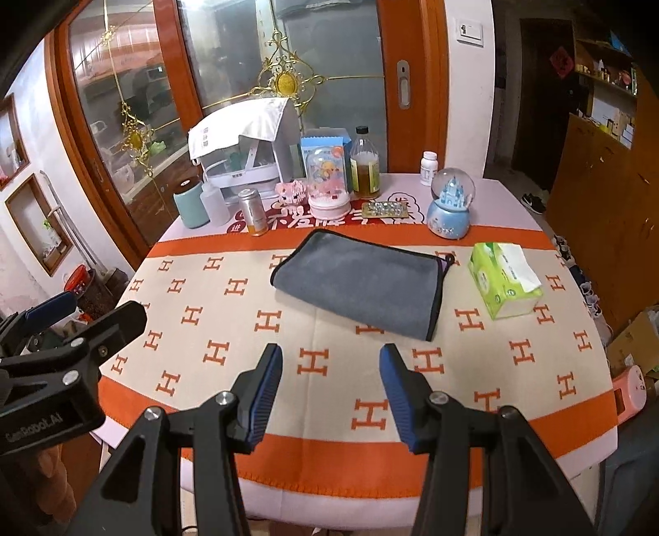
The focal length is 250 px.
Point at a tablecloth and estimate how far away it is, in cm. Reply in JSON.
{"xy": [231, 313], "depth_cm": 45.3}
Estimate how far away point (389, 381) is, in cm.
10.7
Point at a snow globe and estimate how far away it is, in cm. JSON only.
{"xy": [451, 203], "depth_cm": 47.9}
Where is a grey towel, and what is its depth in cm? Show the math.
Position in the image: (356, 281)
Opposite edges: (286, 258), (442, 298)
Span in the image = √((442 - 286)² + (298 - 258)²) = 161 px
True span ≈ 30.0 cm
Distance = focal length × true span / span in the image = 250 × 30.0 / 161 = 46.6 cm
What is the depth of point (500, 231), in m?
0.521
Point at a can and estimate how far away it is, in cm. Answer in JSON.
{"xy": [253, 211], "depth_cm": 56.0}
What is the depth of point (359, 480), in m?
0.248
